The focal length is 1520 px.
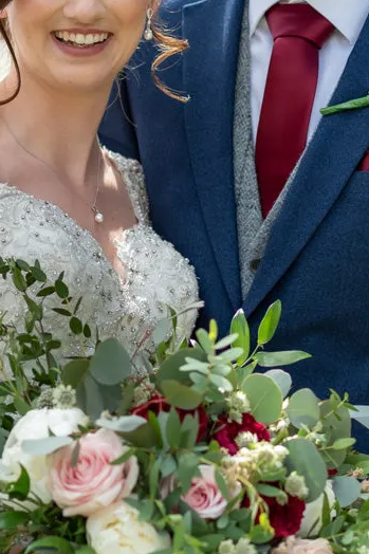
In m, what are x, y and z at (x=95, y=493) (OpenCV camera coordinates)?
(-0.12, 0.30, 2.08)

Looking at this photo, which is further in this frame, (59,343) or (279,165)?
(279,165)

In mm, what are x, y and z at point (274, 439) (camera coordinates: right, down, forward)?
(134, 243, 2278)

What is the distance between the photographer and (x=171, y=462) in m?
2.13

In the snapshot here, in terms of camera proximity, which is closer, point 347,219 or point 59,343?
point 59,343

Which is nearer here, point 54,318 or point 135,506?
point 135,506

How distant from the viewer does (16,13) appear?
2861mm

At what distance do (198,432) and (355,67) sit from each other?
102cm

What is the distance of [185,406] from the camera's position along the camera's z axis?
2155 mm

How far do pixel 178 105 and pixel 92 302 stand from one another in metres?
0.55

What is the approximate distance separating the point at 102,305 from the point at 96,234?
22 centimetres

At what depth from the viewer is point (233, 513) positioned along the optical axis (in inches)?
84.9

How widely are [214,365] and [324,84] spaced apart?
977 mm

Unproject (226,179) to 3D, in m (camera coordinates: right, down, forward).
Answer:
(0.08, -0.19, 2.99)

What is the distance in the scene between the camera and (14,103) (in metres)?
2.97

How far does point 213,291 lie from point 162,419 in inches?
32.5

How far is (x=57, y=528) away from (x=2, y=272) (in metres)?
0.47

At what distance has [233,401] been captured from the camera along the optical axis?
87.8 inches

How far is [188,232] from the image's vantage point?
3.03 metres

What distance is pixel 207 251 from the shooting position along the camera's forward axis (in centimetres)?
299

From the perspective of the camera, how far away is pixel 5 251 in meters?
2.71
